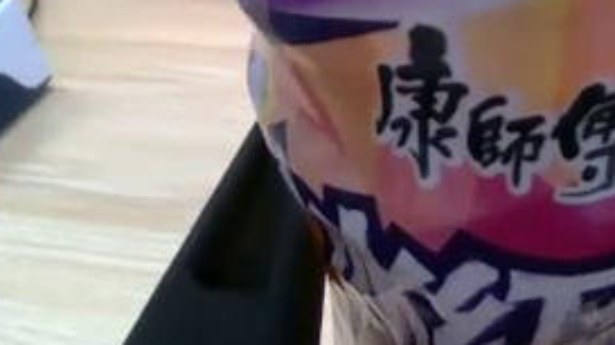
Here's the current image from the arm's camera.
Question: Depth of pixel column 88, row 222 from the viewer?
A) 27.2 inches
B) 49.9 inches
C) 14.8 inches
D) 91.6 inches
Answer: C) 14.8 inches

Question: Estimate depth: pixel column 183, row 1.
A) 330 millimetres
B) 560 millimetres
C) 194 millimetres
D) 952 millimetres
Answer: B) 560 millimetres

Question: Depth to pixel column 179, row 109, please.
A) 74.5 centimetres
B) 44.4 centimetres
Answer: B) 44.4 centimetres

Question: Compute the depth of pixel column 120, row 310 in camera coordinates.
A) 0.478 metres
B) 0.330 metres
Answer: B) 0.330 metres

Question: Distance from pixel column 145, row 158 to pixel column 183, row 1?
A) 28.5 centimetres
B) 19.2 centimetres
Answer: B) 19.2 centimetres

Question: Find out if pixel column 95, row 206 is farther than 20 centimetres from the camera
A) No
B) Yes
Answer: B) Yes

